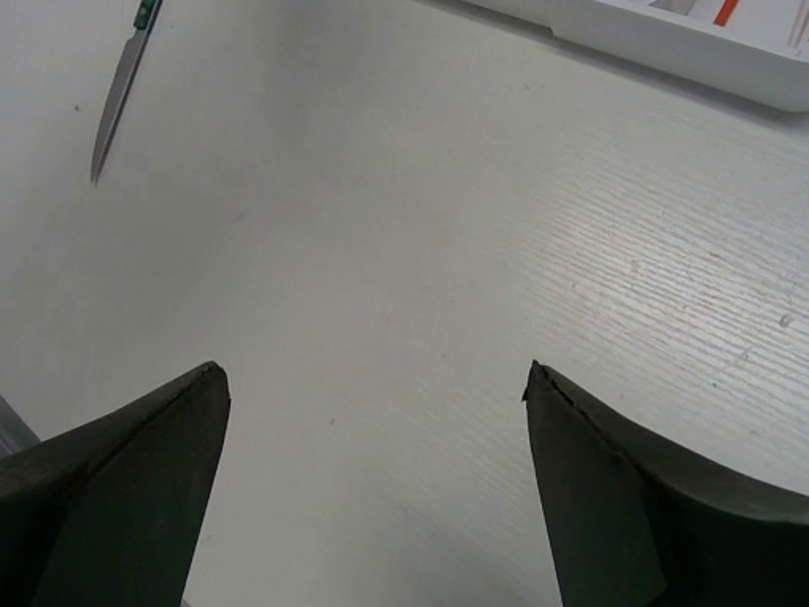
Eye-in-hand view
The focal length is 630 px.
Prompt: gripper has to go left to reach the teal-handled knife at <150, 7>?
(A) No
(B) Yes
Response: B

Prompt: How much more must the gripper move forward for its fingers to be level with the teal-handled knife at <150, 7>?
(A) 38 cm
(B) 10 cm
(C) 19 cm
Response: A

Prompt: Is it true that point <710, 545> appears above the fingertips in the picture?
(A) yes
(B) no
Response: B

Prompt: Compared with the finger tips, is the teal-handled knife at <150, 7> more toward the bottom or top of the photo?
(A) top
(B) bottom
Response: A

